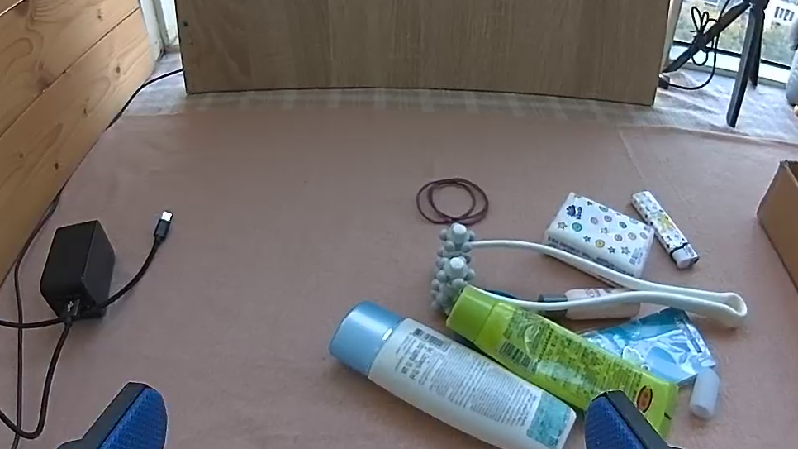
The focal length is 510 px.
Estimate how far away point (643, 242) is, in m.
0.332
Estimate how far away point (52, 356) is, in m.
0.273
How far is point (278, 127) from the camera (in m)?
0.492
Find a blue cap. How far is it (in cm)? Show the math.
Location: (362, 333)
Edge pixels: (344, 363), (380, 306)
Apparent span = √((380 - 344)² + (363 - 306)²) = 67 px
Actual span ≈ 3.9 cm
Depth = focal length · actual span / apparent span = 510 · 3.9 / 67 = 29.7 cm
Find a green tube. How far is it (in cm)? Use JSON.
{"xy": [536, 348], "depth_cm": 27.8}
